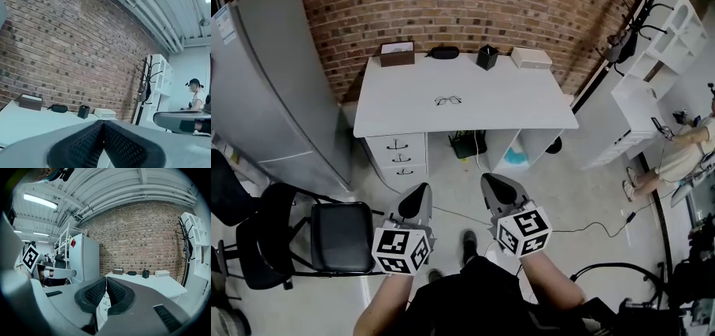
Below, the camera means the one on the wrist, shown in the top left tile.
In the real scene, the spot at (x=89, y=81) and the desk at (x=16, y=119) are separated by 0.83m, point to point.
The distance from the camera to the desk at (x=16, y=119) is 0.50m.
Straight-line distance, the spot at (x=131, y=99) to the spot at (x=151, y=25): 1.54m.
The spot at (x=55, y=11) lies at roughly 0.82m from the camera.
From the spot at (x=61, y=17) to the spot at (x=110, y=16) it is 0.72m.
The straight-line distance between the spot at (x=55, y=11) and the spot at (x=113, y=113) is 1.40m.
